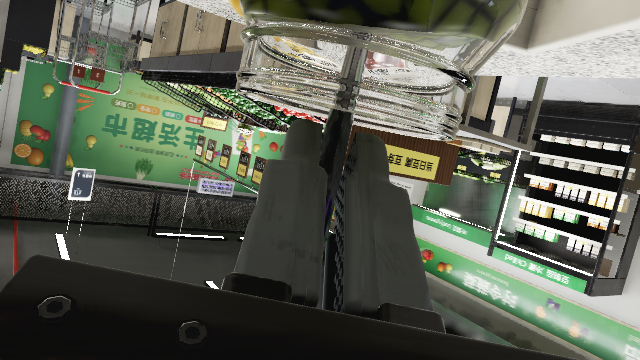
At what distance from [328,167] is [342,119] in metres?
0.017

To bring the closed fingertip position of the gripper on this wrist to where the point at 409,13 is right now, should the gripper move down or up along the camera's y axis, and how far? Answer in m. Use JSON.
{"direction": "up", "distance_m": 0.030}

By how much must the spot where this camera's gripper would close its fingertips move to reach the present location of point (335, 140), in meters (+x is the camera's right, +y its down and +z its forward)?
(0.002, -0.007, -0.005)

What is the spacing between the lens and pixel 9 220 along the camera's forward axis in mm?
6560

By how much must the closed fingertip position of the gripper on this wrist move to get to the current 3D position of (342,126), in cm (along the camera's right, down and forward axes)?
(0.4, -1.1, -0.7)

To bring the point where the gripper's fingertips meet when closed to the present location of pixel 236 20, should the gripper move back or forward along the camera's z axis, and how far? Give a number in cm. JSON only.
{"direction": "forward", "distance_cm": 54.3}

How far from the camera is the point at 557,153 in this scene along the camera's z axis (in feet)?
18.586

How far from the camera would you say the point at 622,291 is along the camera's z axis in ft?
16.394

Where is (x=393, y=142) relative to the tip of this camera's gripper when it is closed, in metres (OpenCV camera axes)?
(0.399, -0.199, 2.295)

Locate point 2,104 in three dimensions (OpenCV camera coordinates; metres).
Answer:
(-4.912, -1.168, 6.928)

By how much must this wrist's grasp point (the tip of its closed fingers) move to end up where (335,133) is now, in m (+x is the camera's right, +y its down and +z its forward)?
(0.002, -0.009, -0.006)

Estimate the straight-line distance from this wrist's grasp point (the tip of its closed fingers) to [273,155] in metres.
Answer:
9.654

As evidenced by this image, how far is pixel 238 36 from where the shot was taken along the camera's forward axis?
2680 millimetres

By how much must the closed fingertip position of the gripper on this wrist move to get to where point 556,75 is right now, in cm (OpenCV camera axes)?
(30.7, -13.1, 43.4)

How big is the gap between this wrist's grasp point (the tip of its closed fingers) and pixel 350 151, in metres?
0.012

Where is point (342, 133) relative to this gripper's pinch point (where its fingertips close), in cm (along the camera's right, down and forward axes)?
(0.4, -0.9, -0.6)

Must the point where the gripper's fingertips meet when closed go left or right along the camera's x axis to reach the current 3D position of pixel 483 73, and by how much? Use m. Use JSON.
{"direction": "right", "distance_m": 0.243}

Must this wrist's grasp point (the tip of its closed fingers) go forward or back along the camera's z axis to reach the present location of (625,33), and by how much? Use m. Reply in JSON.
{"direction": "forward", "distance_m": 0.237}
